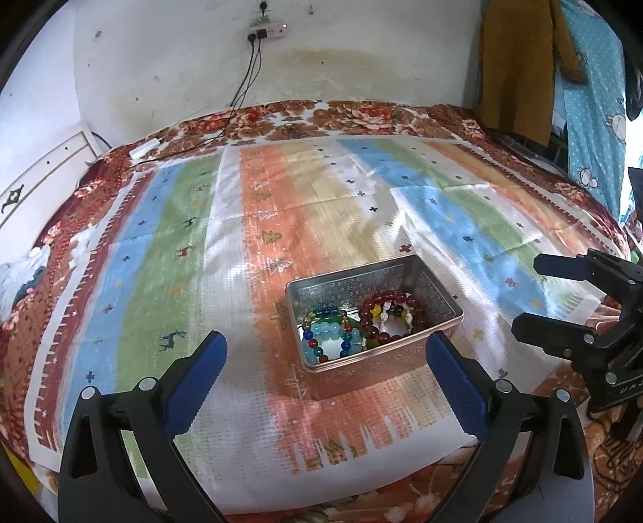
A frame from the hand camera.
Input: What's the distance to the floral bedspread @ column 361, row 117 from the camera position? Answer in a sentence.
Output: I'd estimate 90.7 cm.
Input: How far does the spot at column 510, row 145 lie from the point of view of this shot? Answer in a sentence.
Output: Its depth is about 84.8 cm.
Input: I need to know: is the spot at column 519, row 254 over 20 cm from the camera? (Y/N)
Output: Y
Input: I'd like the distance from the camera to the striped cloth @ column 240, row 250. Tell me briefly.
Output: 35.4 cm, roughly.
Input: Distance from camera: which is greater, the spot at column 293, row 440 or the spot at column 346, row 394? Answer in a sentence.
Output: The farther one is the spot at column 346, row 394.
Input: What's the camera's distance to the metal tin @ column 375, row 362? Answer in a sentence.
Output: The metal tin @ column 375, row 362 sits about 17.8 cm away.
